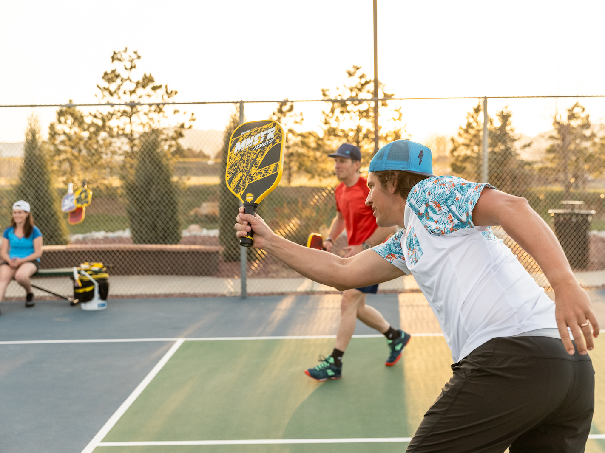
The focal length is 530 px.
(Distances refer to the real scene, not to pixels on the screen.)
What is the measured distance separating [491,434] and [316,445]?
1.96m

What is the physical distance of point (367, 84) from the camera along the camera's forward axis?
38.0 feet

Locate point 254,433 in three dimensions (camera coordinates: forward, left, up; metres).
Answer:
(3.47, 0.32, -1.35)

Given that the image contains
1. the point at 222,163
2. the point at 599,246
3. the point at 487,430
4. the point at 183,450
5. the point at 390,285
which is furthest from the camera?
the point at 599,246

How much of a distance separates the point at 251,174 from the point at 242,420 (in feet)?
6.96

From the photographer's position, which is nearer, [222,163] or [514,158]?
[222,163]

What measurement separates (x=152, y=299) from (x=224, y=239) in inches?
107

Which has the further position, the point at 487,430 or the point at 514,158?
the point at 514,158

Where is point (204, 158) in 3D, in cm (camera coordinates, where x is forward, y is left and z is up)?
(1242, 228, 159)

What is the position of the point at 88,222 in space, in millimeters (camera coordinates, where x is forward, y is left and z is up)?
(15684, 6266, 112)

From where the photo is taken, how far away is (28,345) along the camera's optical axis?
218 inches

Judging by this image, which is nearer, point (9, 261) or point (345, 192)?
point (345, 192)

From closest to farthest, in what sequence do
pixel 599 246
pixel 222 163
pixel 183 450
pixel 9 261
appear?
pixel 183 450, pixel 9 261, pixel 222 163, pixel 599 246

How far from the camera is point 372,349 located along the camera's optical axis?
5.21 m

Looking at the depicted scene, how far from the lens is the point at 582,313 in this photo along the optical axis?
4.45 feet

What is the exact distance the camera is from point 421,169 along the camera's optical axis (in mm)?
1827

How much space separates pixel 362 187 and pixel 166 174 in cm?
689

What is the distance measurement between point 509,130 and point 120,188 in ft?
28.0

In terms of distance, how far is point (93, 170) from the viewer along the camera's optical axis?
465 inches

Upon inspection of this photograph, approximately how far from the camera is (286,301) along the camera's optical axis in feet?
24.9

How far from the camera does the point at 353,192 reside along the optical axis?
4695 millimetres

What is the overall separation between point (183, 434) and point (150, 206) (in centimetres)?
780

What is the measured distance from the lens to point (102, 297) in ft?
23.8
